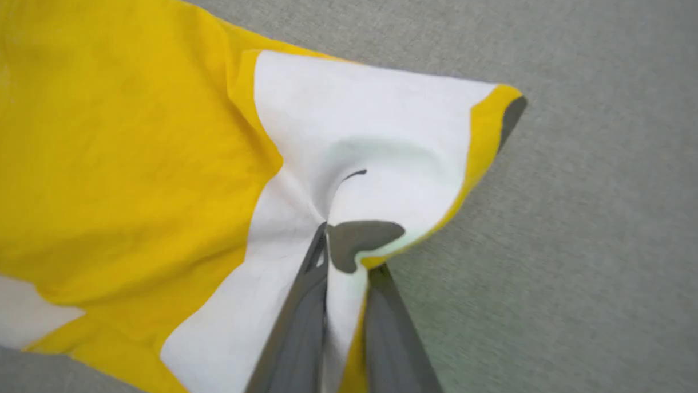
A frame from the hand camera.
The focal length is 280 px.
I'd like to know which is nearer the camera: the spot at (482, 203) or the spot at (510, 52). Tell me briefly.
That would be the spot at (482, 203).
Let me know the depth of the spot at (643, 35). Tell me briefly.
Looks like 0.156 meters.
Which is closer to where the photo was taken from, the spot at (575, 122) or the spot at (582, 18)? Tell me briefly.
Going with the spot at (575, 122).
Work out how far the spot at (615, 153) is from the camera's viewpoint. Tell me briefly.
Depth: 0.132 meters.
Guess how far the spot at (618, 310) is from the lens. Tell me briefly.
Roughly 0.111 meters.
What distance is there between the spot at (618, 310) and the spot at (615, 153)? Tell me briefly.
Somewhere around 0.072 meters.
